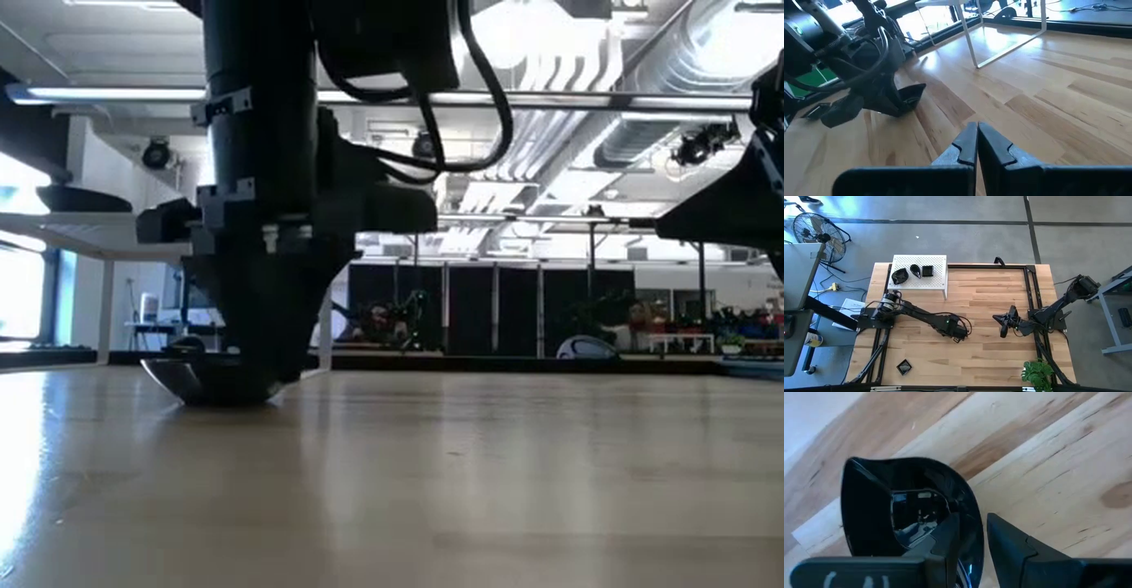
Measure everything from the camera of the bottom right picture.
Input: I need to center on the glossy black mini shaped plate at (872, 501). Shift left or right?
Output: left
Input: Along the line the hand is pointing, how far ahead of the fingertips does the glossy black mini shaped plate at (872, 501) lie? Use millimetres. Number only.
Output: 9
